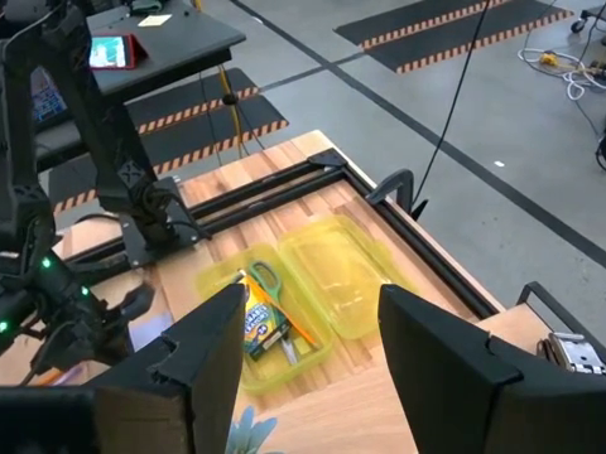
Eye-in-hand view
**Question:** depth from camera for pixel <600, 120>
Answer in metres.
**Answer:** ~2.287 metres

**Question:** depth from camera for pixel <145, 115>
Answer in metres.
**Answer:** ~2.738 metres

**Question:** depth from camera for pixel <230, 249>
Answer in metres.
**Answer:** ~0.711 metres

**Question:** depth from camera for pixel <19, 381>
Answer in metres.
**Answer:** ~0.572 metres

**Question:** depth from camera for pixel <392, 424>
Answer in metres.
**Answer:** ~0.358 metres

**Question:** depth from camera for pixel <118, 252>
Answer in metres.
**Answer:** ~0.729 metres

